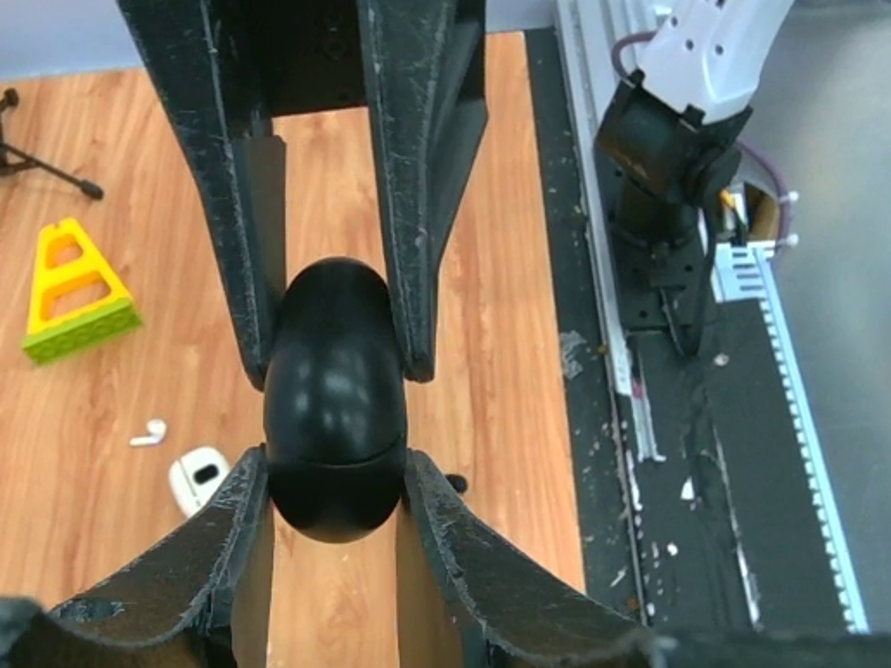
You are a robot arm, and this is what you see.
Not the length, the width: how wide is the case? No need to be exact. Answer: 24 mm
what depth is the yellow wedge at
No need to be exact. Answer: 660 mm
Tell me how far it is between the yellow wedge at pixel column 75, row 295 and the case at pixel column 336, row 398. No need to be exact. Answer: 595 mm
